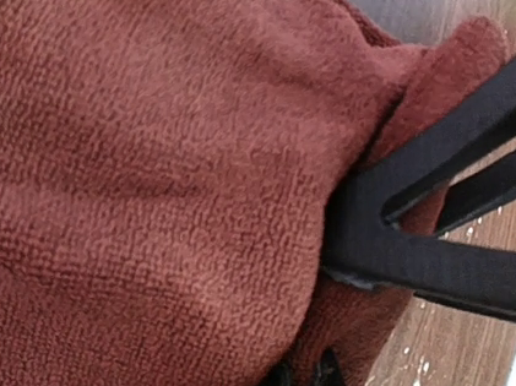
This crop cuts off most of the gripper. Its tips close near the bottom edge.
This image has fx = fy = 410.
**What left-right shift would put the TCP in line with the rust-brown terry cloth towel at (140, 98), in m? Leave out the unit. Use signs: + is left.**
0.027

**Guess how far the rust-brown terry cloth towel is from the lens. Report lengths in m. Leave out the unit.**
0.065

